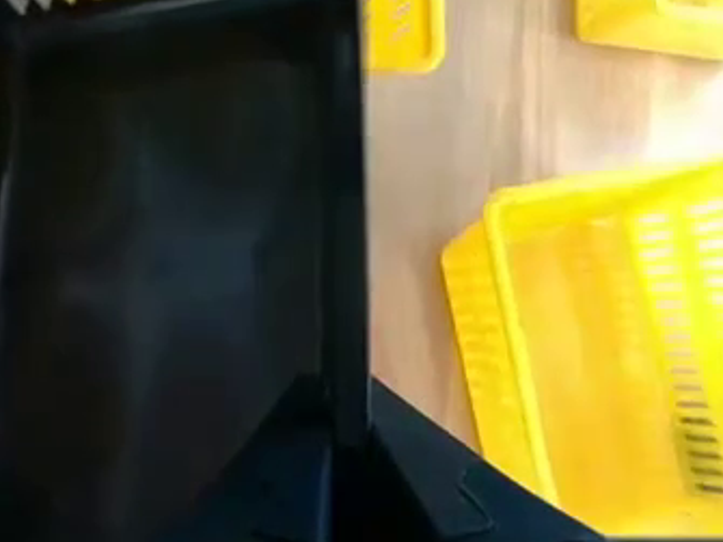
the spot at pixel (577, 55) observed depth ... 334mm
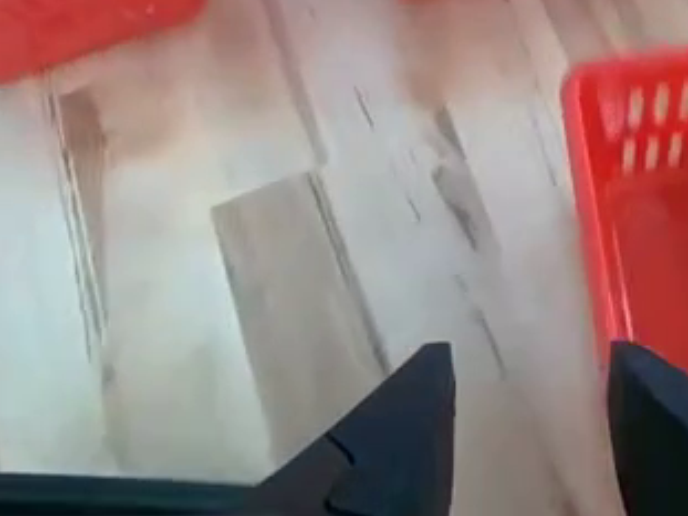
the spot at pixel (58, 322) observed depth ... 260mm
